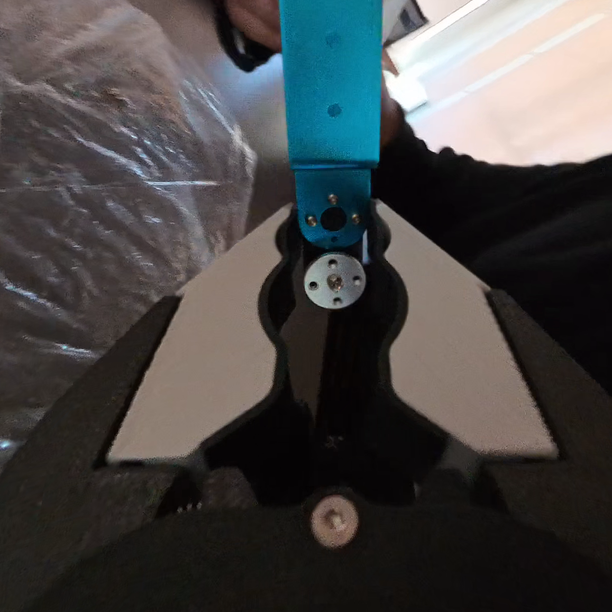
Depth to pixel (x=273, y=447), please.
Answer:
3.1 inches
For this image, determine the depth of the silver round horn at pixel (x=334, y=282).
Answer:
5.4 inches
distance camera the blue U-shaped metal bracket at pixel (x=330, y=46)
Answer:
4.0 inches
